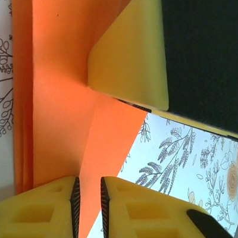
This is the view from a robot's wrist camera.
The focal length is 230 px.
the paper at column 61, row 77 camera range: 8.7 cm.
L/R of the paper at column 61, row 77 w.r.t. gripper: Left.
